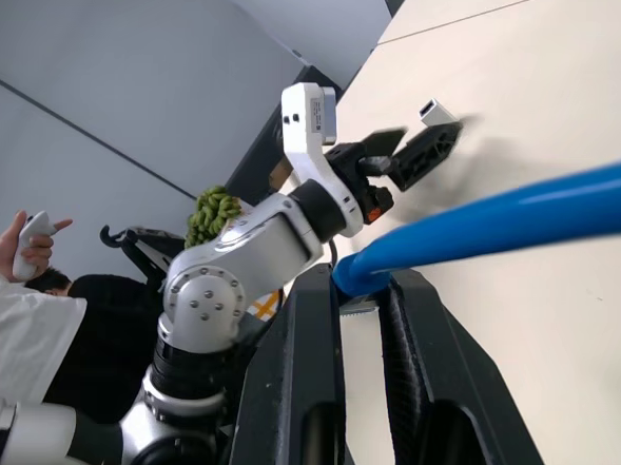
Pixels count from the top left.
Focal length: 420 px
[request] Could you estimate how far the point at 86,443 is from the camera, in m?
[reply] 0.291
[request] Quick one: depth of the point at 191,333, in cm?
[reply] 28.6
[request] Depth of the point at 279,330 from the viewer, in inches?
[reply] 2.8
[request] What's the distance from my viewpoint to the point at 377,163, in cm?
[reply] 29.6
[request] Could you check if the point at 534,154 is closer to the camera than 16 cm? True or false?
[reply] False.
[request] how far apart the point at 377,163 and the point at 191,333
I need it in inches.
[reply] 6.9
